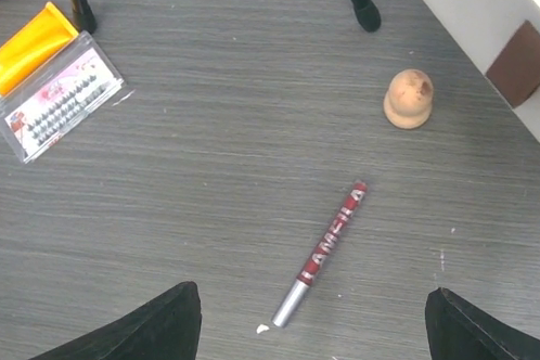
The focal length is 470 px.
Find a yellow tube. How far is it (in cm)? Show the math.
Pixel: (50, 31)
Opposite edges: (2, 45), (28, 74)
Size in pixels = √((28 − 2)² + (74 − 45)²) = 39 px
Physical size ≈ 3.4 cm
Depth = focal length × physical size ÷ size in pixels = 470 × 3.4 ÷ 39 = 41.0 cm
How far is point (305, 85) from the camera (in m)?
0.40
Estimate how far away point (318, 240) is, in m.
0.38
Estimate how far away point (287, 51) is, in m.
0.40
